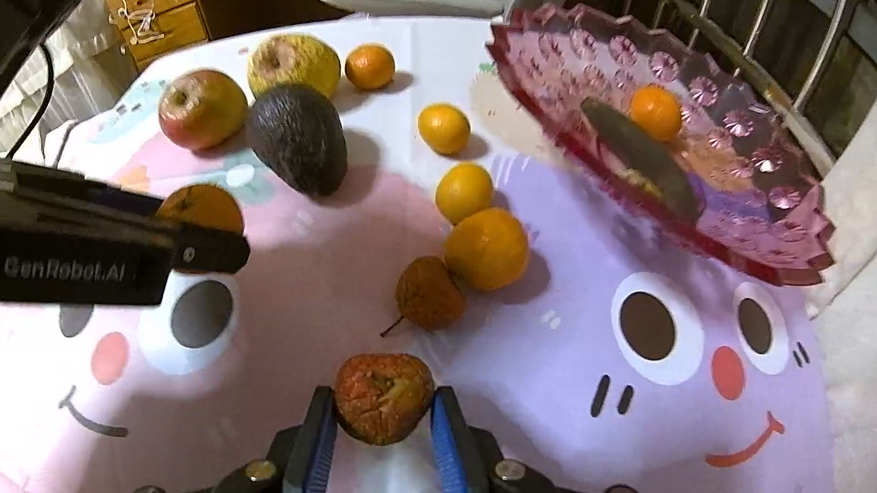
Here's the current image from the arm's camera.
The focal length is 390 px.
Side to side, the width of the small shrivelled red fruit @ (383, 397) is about 3 centimetres.
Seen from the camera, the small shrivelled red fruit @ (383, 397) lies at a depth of 10 centimetres.
